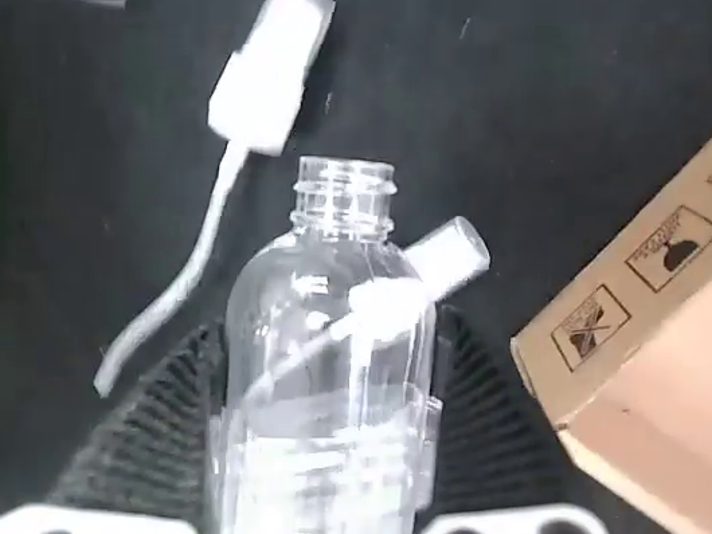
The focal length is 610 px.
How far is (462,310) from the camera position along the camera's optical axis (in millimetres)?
206

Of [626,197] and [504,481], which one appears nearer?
[504,481]

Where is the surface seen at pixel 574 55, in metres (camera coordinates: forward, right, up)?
(0.170, 0.061, 0.059)

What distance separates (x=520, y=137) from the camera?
0.18m

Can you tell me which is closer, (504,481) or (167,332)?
(504,481)

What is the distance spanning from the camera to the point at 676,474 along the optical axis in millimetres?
191

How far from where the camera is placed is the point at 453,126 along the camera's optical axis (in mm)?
179

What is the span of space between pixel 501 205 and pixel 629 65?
52 mm

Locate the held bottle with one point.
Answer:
(327, 379)

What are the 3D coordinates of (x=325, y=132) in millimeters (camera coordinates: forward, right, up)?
(182, -9, 40)

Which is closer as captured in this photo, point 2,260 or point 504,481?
point 504,481

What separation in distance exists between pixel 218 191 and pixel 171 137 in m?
0.02

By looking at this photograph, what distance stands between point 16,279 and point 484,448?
177 millimetres

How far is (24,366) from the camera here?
22.2 centimetres

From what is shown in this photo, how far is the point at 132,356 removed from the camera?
21.8 centimetres

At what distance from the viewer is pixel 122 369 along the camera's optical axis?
8.67 inches

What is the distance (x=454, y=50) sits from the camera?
0.17 metres

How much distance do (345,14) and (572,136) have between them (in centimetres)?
7.5
